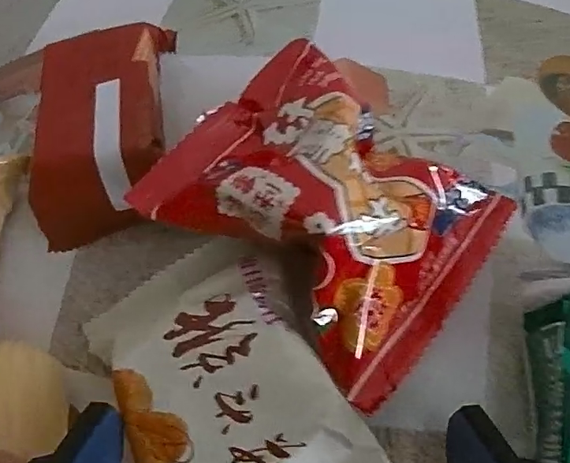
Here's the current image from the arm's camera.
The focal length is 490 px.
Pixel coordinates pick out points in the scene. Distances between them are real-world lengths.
- est. distance pixel <549, 426> to pixel <321, 315>: 6.7 centimeters
- depth to pixel <262, 424>: 10.8 centimeters
- distance between pixel <73, 257> and pixel <262, 424>: 8.7 centimeters
- pixel <176, 393> range from camera: 11.1 centimeters
- d(pixel <176, 393>, pixel <450, 293>): 7.5 centimeters
- pixel <450, 293> distance from lens: 12.3 centimeters
